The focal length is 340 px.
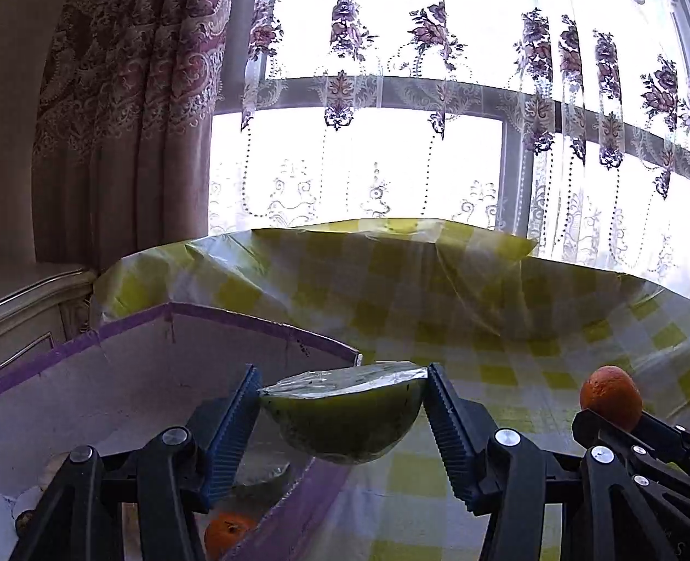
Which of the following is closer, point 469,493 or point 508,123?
point 469,493

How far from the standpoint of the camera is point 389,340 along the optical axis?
1.911 feet

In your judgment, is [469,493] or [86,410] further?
[86,410]

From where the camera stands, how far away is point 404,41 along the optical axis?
1.848ft

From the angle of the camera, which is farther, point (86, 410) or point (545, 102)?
point (545, 102)

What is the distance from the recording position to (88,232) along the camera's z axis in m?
0.563

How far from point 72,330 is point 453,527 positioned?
663 millimetres

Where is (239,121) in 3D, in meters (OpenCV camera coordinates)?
(-0.228, -0.347, 0.654)

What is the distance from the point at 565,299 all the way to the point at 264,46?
0.814 metres

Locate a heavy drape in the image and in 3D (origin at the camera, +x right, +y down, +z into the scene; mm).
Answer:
(121, 115), at (-384, -287, 439)

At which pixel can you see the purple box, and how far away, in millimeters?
[133,339], 316 millimeters

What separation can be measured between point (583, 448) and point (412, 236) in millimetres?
449

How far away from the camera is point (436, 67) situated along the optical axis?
0.562 metres

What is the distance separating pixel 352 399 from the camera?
3.65 inches

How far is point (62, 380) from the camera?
0.757ft

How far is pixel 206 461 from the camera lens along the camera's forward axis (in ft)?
0.214

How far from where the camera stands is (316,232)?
0.611 m

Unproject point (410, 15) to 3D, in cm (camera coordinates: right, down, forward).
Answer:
(13.7, -55.9, 54.1)

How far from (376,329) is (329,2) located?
716 millimetres
